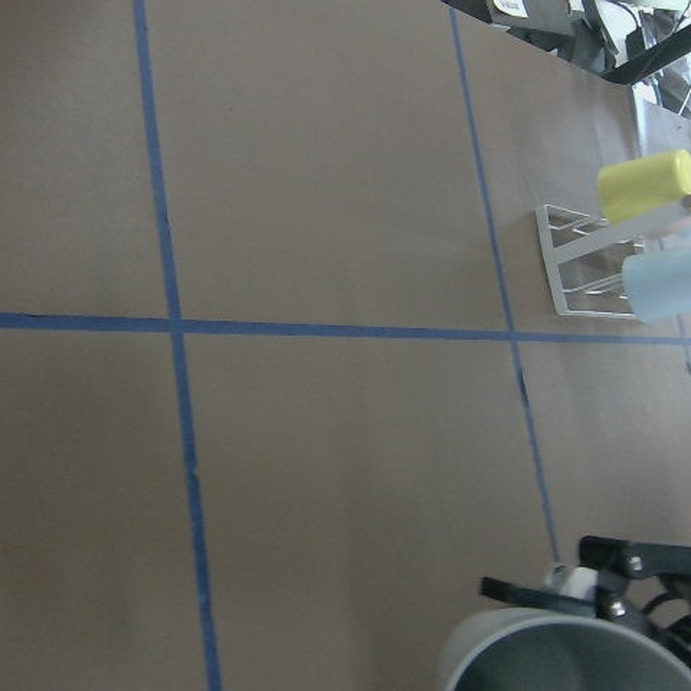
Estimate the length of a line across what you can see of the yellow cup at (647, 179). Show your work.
Real size ≈ 5.5 cm
Endpoints: (640, 158), (656, 206)
Size in pixels = √((656 − 640)² + (206 − 158)²) = 51 px
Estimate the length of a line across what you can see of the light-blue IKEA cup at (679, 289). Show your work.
Real size ≈ 6.9 cm
Endpoints: (669, 250), (685, 313)
Size in pixels = √((685 − 669)² + (313 − 250)²) = 65 px
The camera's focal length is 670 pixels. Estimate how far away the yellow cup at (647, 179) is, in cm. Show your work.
Depth = focal length × real size ÷ size in pixels = 670 × 5.5 ÷ 51 = 72.3 cm
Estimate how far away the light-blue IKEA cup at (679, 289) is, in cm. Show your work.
Depth = focal length × real size ÷ size in pixels = 670 × 6.9 ÷ 65 = 71.1 cm
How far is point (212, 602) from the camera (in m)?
0.450
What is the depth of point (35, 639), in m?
0.382
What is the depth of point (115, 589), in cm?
41.5
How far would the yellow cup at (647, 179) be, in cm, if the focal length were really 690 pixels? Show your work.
Depth = focal length × real size ÷ size in pixels = 690 × 5.5 ÷ 51 = 74.4 cm
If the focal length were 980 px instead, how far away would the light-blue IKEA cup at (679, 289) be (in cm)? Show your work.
Depth = focal length × real size ÷ size in pixels = 980 × 6.9 ÷ 65 = 104.0 cm
